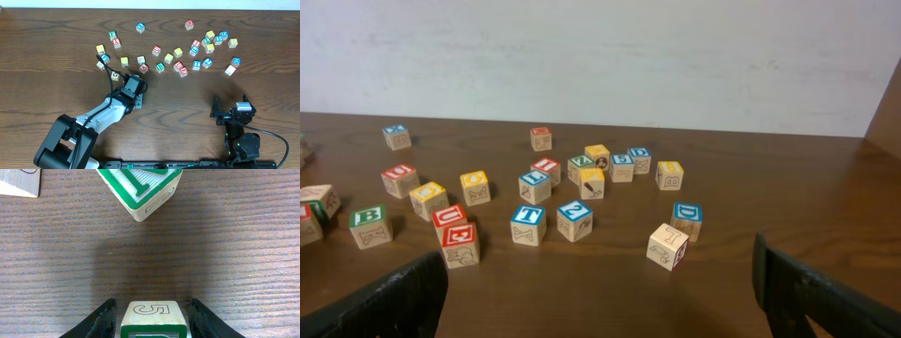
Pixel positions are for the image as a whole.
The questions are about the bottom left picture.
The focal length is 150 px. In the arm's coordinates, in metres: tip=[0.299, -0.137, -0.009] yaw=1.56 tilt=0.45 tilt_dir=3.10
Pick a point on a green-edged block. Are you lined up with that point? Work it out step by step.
Green-edged block: pixel (151, 319)
Where the gripper would land: (149, 307)
Offset right in the image ≈ 0.001 m
Offset up in the image ≈ 0.003 m
Image right, in the arm's axes = (cos(yaw), sin(yaw)) = (cos(1.56), sin(1.56)) = (0.011, 1.000)
Image up, in the arm's axes = (-sin(yaw), cos(yaw)) = (-1.000, 0.011)
Move = offset right × image right + offset up × image up = 0.001 × (0.011, 1.000) + 0.003 × (-1.000, 0.011) = (-0.003, 0.001) m
Goal = tip + move = (0.299, -0.137) + (-0.003, 0.001) = (0.296, -0.136) m
Distance to move = √((-0.003)² + 0.001²) = 0.003 m
Lined up (within 0.02 m)? 0.003 < 0.02, so yes
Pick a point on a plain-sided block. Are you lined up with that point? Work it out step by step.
Plain-sided block: pixel (18, 182)
Where the gripper would land: (149, 307)
Offset right in the image ≈ -0.071 m
Offset up in the image ≈ 0.070 m
Image right, in the arm's axes = (cos(yaw), sin(yaw)) = (cos(1.56), sin(1.56)) = (0.011, 1.000)
Image up, in the arm's axes = (-sin(yaw), cos(yaw)) = (-1.000, 0.011)
Move = offset right × image right + offset up × image up = -0.071 × (0.011, 1.000) + 0.070 × (-1.000, 0.011) = (-0.071, -0.070) m
Goal = tip + move = (0.299, -0.137) + (-0.071, -0.070) = (0.228, -0.207) m
Distance to move = √((-0.071)² + (-0.070)²) = 0.100 m
Lined up (within 0.02 m)? 0.100 ≥ 0.02, so no
